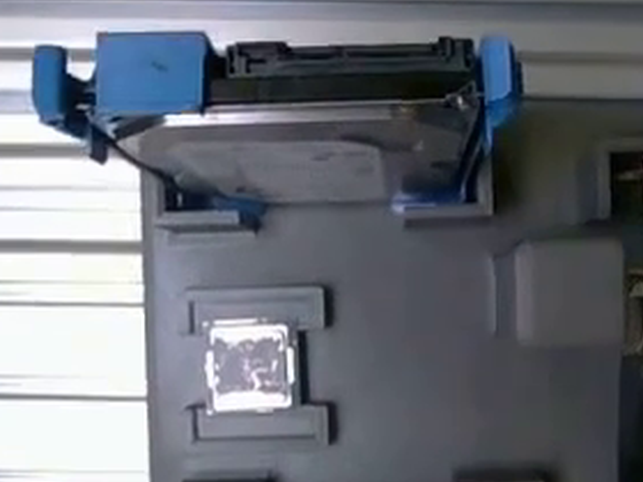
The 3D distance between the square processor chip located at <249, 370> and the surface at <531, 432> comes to 0.116m.
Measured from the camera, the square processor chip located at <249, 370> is 0.360m away.
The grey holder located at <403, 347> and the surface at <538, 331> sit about 0.139m from each other.
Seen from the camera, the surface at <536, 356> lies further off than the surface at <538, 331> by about 0.131m.
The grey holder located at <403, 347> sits 0.365m from the camera.
